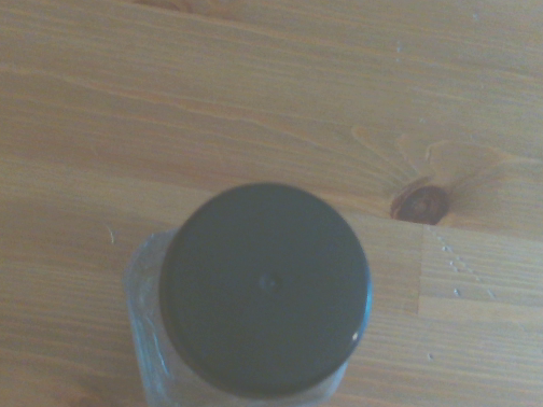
Is pixel [471, 158] in excess of 50cm from the lens?
A) Yes
B) No
=> B)
depth of pixel [19, 395]
A) 28.9cm
B) 50.6cm
=> A)
Pixel [370, 0] is it farther from camera than pixel [9, 277]?
A) Yes
B) No
=> A)
Is pixel [52, 248] located more distant from the camera compared to pixel [527, 62]?
A) Yes
B) No
=> B)
Estimate the distance between the camera and pixel [337, 154].
A) 33.5cm
B) 10.2cm
C) 18.5cm
=> A)
